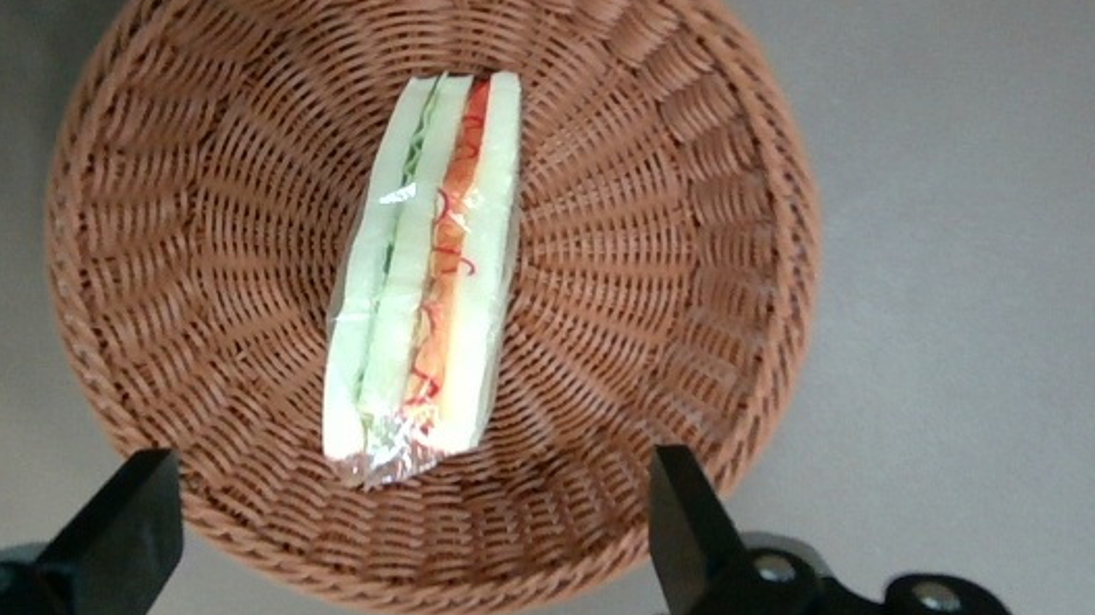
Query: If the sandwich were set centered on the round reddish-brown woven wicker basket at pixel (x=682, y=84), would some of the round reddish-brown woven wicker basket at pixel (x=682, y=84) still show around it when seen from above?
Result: yes
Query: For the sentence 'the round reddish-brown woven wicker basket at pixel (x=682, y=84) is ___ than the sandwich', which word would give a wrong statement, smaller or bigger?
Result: smaller
